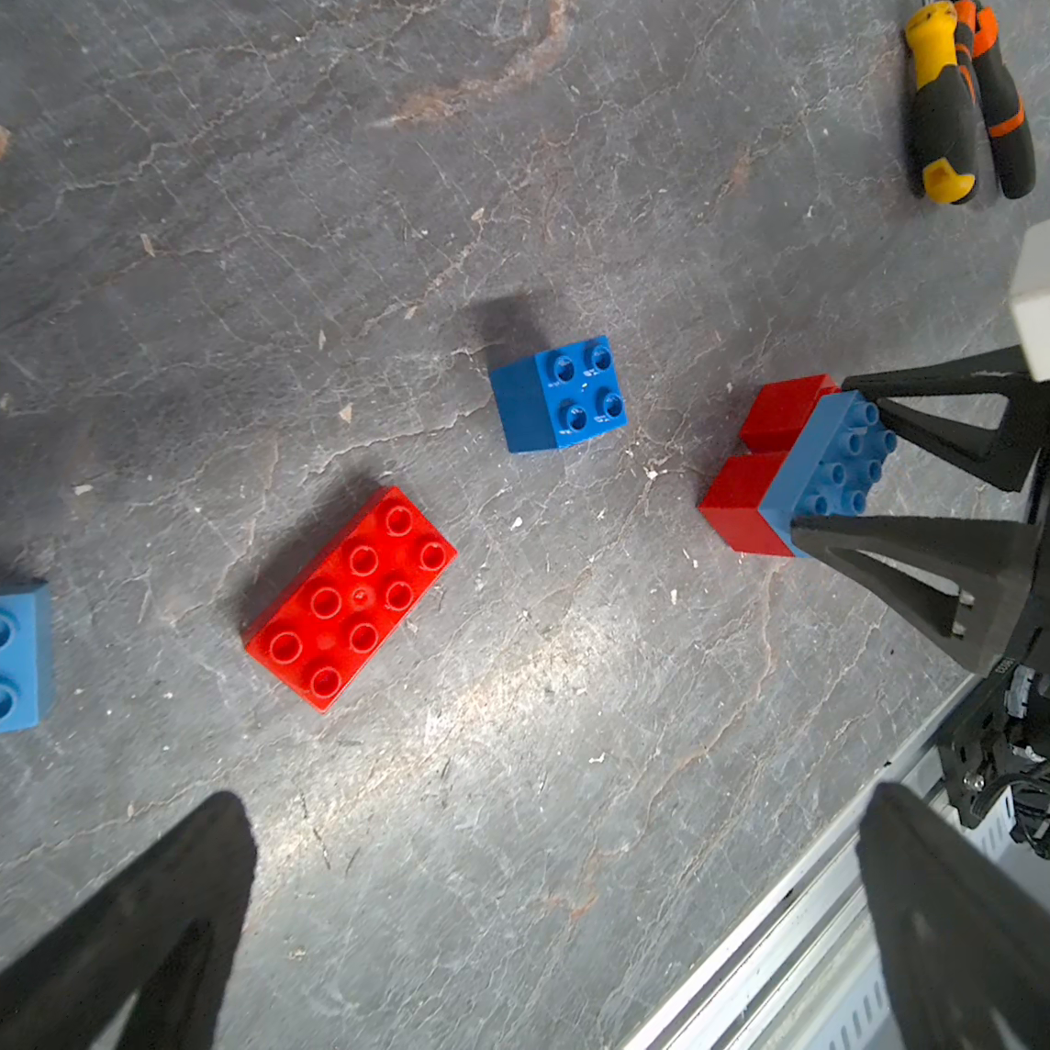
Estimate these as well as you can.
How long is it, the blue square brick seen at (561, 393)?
approximately 4.7 centimetres
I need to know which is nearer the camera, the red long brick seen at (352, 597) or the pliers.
the red long brick
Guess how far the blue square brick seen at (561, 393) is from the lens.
approximately 21.5 centimetres
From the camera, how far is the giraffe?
approximately 27.3 centimetres
